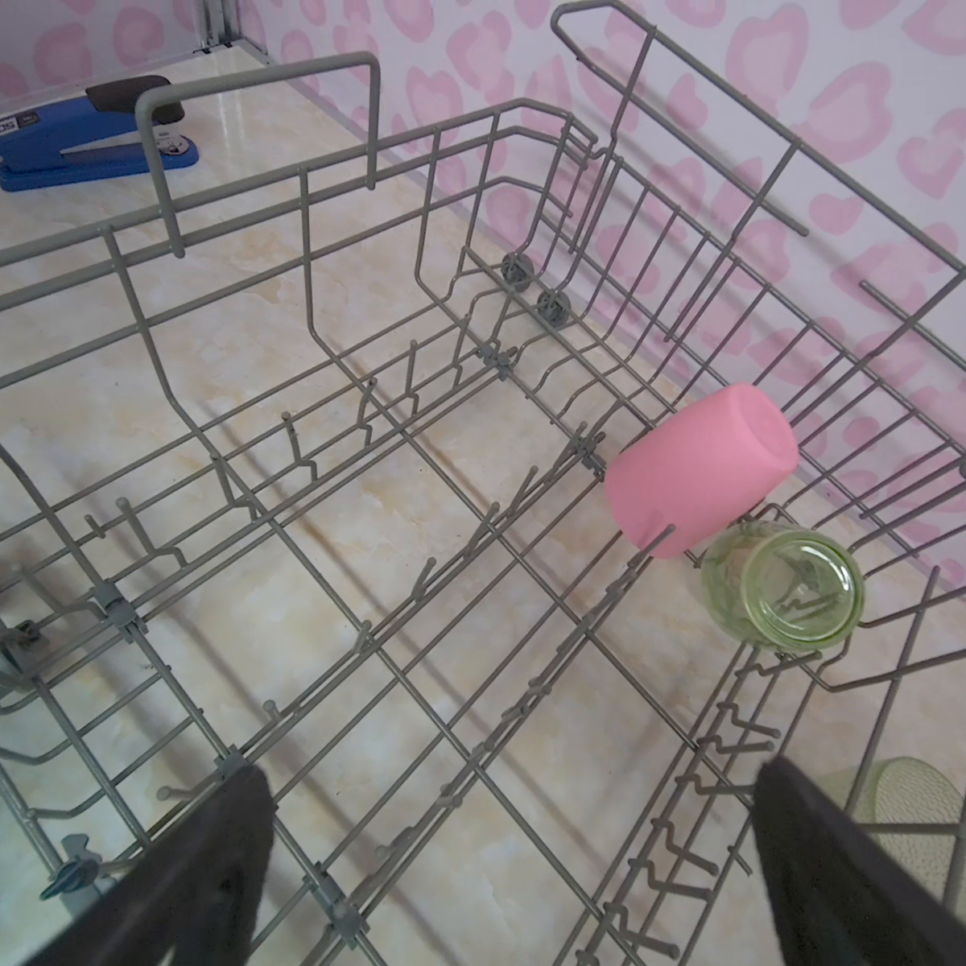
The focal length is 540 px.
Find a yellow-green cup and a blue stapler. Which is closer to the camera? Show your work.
Yellow-green cup: pixel (782, 586), depth: about 31.5 cm
Blue stapler: pixel (92, 142), depth: about 45.0 cm
Depths: 31.5 < 45.0
Closer to the camera: yellow-green cup
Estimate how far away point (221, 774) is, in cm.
29.2
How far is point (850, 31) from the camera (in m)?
0.370
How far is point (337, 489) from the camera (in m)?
0.393
